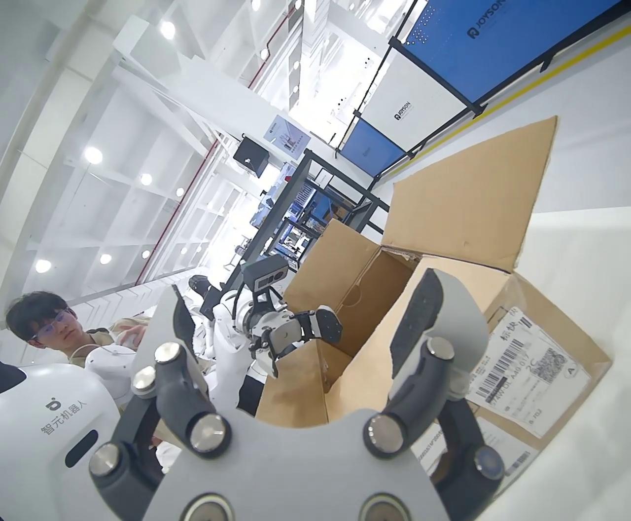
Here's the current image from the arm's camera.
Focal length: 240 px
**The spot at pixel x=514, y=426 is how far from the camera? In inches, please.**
8.0 in

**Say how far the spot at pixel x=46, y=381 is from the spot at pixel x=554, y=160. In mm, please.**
2091 mm

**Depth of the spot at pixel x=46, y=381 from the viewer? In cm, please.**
41.5 cm

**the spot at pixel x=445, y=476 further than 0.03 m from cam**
Yep

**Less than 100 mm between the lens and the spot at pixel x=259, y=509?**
Yep

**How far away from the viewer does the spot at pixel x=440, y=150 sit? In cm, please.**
262.1 cm

